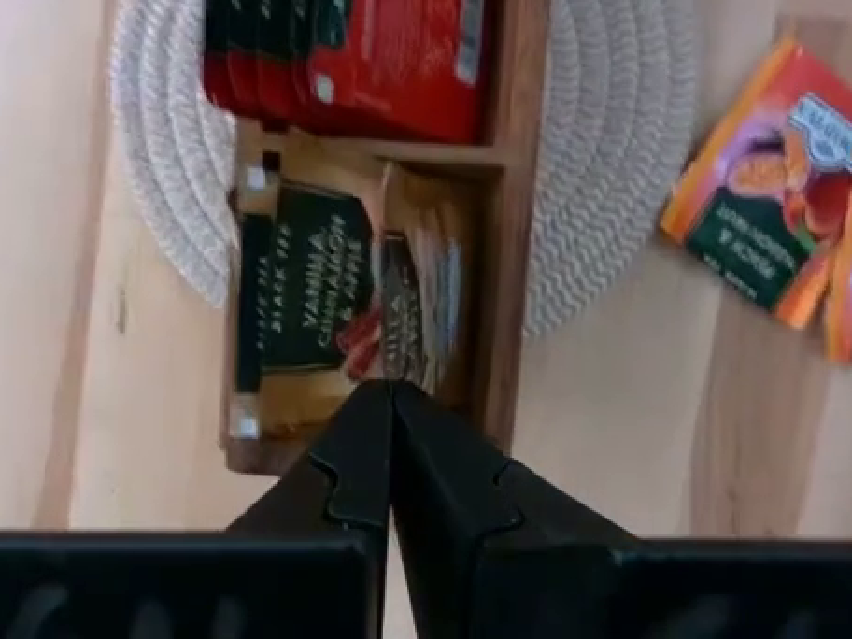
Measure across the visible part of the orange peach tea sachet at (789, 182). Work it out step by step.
Physical size ≈ 7.5 cm
Edges: (726, 278), (851, 90)
Apparent size = √((851 − 726)² + (278 − 90)²) = 226 px
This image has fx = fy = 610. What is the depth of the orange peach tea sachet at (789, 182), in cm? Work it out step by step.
Depth = focal length × physical size / apparent size = 610 × 7.5 / 226 = 20.2 cm
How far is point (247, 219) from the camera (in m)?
0.138
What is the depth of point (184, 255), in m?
0.210
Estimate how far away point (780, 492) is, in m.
0.217
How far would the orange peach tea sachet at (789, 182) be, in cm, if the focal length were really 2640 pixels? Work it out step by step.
Depth = focal length × physical size / apparent size = 2640 × 7.5 / 226 = 87.6 cm
